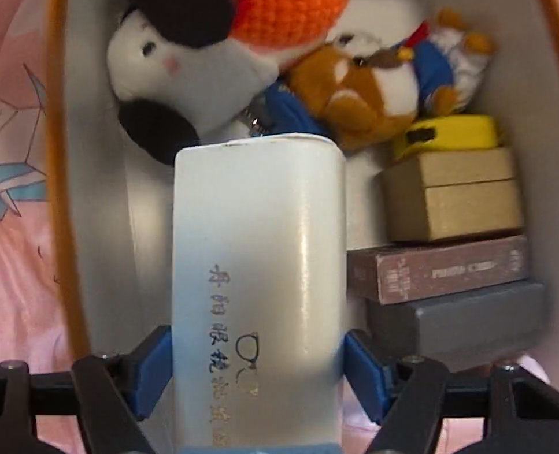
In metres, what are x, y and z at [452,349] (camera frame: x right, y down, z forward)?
(0.077, 0.054, 0.176)

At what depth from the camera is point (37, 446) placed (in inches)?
2.08

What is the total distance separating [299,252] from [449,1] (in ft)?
0.70

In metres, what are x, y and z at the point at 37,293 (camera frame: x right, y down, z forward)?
(-0.134, 0.036, 0.211)

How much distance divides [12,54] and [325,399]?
0.874 feet

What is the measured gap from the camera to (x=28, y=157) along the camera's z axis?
0.23 m

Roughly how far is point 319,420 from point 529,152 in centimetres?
16.8

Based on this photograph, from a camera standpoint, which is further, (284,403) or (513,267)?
(513,267)

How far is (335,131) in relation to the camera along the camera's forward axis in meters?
0.21

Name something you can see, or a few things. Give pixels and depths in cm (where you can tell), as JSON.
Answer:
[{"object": "brown box", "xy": [436, 268], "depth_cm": 19.5}, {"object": "kraft box", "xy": [453, 193], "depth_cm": 19.8}, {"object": "long white glasses case", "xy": [259, 263]}, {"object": "grey box", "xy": [459, 320], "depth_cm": 17.7}, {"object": "yellow tape measure", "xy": [447, 133], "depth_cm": 20.7}]

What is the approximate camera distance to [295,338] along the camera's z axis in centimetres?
12.2

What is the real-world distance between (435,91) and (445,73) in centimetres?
1.6

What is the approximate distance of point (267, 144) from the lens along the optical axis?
0.14 m

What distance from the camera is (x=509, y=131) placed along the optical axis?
0.21 m

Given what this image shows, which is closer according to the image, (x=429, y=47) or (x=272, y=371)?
(x=272, y=371)

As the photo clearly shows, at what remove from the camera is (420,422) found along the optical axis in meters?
0.07

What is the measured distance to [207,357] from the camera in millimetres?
123

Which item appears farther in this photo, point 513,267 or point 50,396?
point 513,267
